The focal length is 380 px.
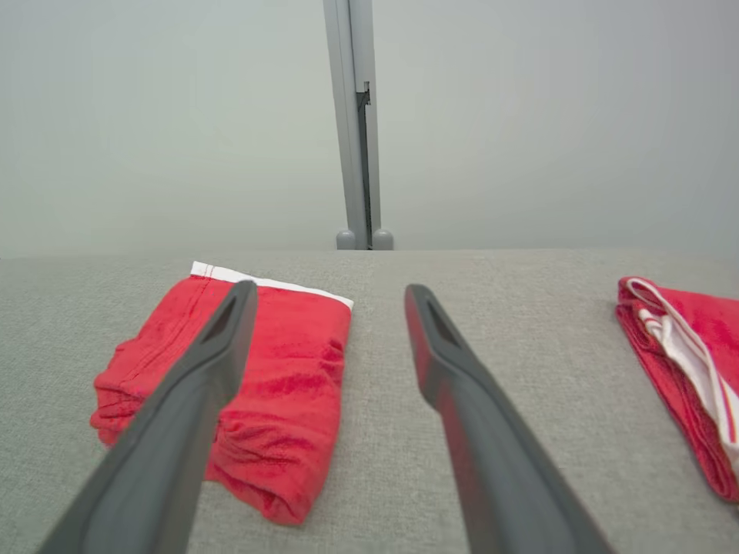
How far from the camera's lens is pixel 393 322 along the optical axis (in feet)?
1.049

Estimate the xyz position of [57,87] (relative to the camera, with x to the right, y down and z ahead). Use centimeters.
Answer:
(-59.1, -36.2, 64.1)

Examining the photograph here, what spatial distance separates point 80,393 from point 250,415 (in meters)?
0.178

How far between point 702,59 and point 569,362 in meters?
0.553

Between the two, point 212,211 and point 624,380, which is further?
point 212,211

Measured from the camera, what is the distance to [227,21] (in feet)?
1.844

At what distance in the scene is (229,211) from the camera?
74.5 centimetres

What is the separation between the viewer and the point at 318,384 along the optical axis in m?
0.230

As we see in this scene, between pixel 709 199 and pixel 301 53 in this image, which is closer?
pixel 301 53

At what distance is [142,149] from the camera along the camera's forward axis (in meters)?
0.693

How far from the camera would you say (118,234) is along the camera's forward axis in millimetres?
810

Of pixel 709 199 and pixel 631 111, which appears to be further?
pixel 709 199

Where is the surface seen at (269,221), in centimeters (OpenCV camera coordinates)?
(-20.5, -11.3, 74.9)

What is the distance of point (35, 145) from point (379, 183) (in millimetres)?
730

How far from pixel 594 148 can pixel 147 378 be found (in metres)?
0.688

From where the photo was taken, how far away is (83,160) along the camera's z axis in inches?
28.28

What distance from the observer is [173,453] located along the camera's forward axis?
0.201 ft

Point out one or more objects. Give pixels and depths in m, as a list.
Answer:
- striped garment (721,385): 0.225 m
